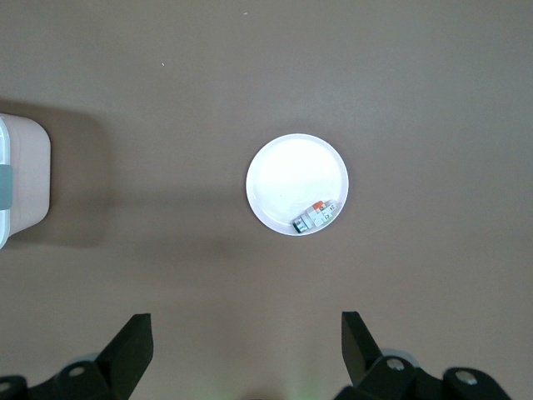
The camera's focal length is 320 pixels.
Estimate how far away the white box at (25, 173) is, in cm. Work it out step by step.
True size ≈ 18.5 cm
Opposite edges: (25, 118), (25, 228)
Size in the image = 228 - 118 = 110 px
Depth = focal length · true size / size in the image = 320 · 18.5 / 110 = 53.8 cm
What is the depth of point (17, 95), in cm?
57.5
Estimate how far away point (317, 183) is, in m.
0.596
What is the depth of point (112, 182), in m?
0.601
